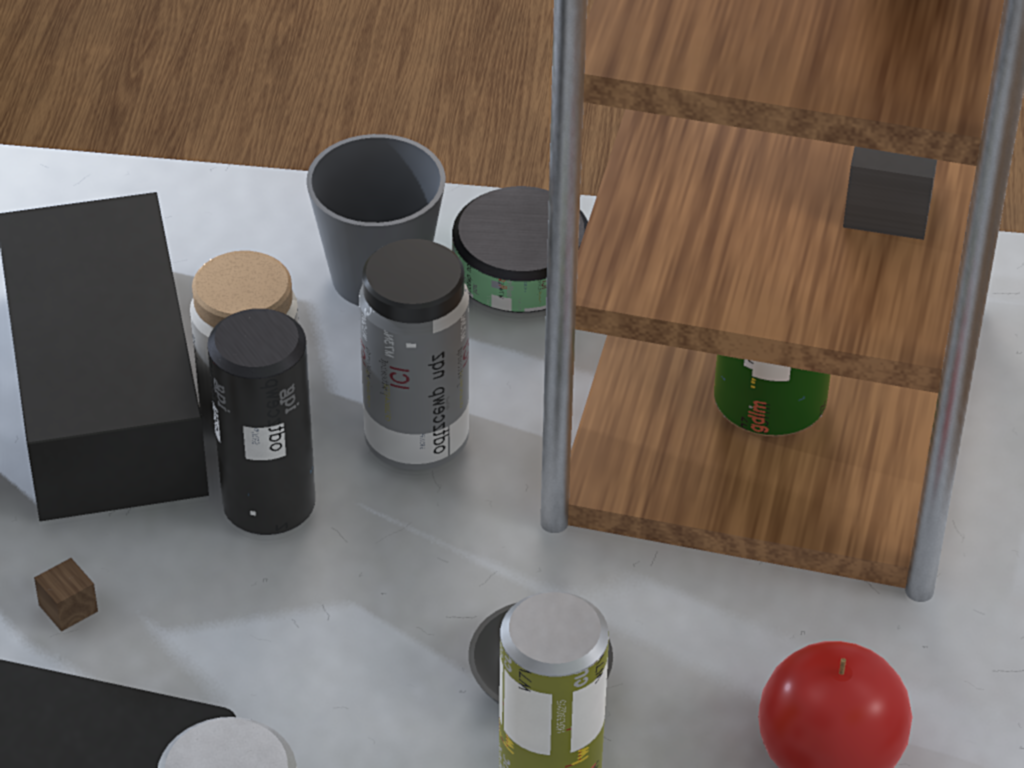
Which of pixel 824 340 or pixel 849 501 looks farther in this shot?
pixel 849 501

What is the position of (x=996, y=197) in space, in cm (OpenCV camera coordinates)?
(23.2, -8.9, 135.4)

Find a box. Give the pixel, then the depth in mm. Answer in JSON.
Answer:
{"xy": [101, 357], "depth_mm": 1603}

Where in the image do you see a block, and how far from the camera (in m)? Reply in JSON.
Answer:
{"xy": [889, 193], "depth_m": 1.502}

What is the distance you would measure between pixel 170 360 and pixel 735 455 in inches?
12.85

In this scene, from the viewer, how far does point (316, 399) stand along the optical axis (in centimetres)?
167.3

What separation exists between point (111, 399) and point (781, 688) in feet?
1.353

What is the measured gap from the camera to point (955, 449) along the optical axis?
1.482 metres

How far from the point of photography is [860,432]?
1.634m

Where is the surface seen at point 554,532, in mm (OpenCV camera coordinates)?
(24, 84, 1600)

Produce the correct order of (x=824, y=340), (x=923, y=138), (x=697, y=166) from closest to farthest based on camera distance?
1. (x=923, y=138)
2. (x=824, y=340)
3. (x=697, y=166)

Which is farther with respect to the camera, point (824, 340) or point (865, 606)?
point (865, 606)

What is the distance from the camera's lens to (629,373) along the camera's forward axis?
1.665m

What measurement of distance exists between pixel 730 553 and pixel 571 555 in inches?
3.52

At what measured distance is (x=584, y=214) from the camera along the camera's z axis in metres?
1.789

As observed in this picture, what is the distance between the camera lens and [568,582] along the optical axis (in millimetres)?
1575

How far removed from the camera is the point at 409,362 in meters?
1.563

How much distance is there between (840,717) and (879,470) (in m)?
0.225

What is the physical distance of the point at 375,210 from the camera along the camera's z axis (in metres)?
1.749
